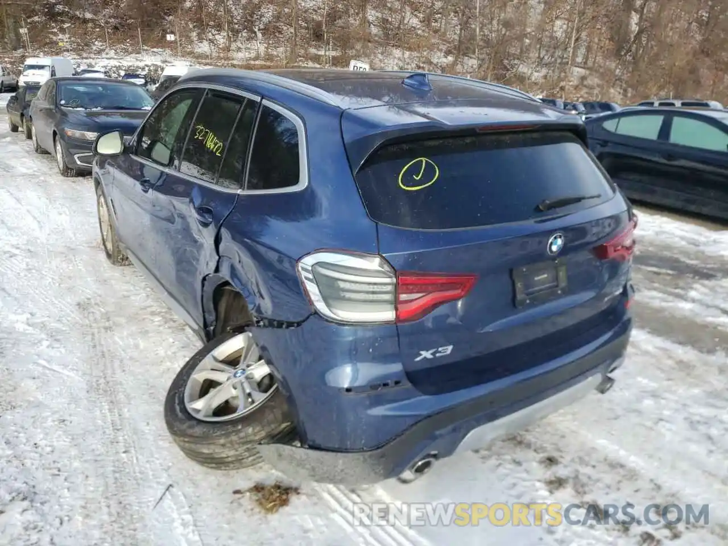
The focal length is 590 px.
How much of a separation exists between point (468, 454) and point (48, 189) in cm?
812

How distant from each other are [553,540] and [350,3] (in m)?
57.5

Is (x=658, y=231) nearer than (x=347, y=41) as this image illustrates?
Yes

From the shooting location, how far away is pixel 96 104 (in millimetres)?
10250

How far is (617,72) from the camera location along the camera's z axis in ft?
157

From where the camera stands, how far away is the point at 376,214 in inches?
90.0

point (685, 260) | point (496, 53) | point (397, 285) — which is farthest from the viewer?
point (496, 53)

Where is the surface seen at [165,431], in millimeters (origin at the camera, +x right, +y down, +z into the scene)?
(-1099, 876, 3266)

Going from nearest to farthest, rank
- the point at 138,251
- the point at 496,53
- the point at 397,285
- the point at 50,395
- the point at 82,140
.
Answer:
the point at 397,285, the point at 50,395, the point at 138,251, the point at 82,140, the point at 496,53

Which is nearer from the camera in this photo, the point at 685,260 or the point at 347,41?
the point at 685,260

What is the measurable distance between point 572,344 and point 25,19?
57.0 metres

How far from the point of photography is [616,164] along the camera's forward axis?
357 inches

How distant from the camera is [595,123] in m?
9.47

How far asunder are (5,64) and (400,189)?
4880cm

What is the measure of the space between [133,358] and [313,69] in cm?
226

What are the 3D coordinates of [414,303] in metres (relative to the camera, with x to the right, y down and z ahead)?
(0.19, 0.12, 2.25)

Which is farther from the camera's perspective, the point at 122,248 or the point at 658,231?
the point at 658,231

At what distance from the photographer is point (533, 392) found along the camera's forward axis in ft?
8.46

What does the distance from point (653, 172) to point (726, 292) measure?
11.4 feet

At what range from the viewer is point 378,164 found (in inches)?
94.0

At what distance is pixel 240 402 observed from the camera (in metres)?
2.83

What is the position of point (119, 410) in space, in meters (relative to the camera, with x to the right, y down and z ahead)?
(-1.42, 0.80, 3.43)

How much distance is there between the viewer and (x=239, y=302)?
9.91 ft
